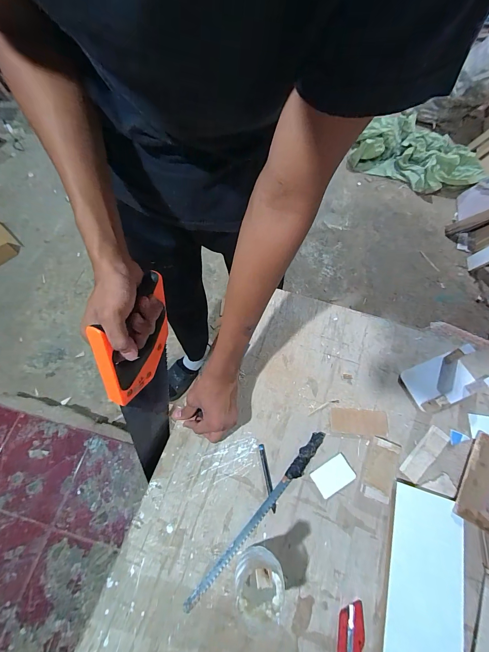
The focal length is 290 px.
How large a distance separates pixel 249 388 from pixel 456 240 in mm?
1605

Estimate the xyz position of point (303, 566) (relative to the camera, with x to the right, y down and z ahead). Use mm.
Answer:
(88, 359, 427)

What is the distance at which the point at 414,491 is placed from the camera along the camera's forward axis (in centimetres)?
44.8

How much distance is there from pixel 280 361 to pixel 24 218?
185.5cm

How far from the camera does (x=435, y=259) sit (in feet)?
4.834

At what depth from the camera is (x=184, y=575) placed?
42.4cm

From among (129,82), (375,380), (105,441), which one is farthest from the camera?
(105,441)

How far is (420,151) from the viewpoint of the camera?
1.696 metres

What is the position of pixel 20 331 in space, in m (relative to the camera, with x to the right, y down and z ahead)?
(-1.047, 0.024, 1.342)

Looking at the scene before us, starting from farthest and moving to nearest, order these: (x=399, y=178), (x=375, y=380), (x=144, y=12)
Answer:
(x=399, y=178), (x=375, y=380), (x=144, y=12)

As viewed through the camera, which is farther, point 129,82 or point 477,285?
point 477,285

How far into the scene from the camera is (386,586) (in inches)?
15.90

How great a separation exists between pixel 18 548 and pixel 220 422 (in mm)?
983

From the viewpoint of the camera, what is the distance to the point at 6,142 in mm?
1861

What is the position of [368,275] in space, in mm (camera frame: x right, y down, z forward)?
(629, -255, 1457)

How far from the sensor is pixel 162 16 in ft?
0.563

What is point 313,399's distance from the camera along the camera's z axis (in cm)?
53.0

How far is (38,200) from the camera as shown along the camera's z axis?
1.718m

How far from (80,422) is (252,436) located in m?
0.856

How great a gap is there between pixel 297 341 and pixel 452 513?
356 mm

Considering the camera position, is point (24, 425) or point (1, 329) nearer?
point (24, 425)

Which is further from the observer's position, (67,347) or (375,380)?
(67,347)

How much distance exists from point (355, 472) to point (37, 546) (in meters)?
1.046
